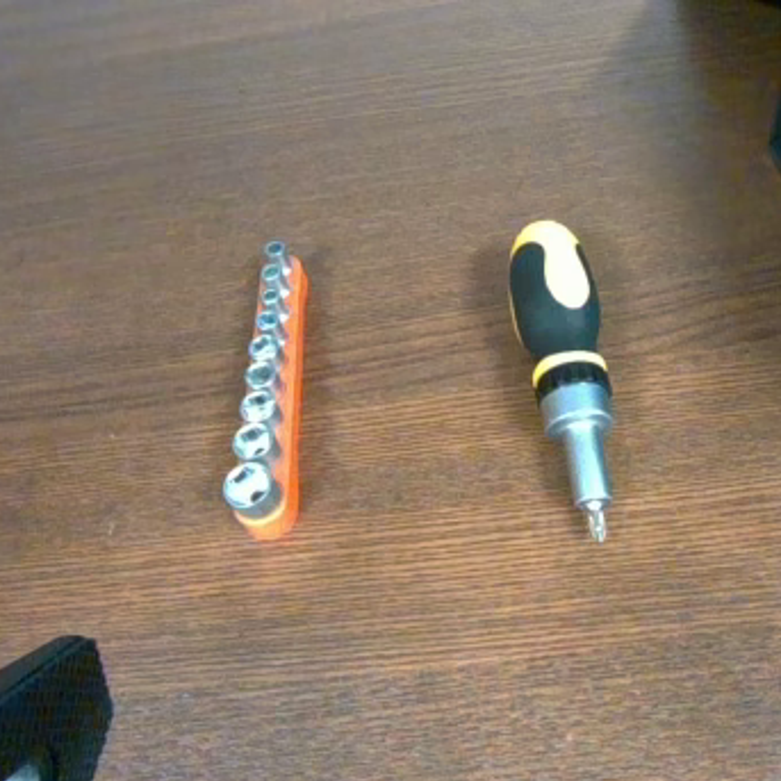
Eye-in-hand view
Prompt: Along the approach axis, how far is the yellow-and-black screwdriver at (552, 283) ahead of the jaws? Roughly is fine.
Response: 17 centimeters

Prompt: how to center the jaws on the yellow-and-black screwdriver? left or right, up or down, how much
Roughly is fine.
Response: right by 3 centimeters, up by 0 centimeters

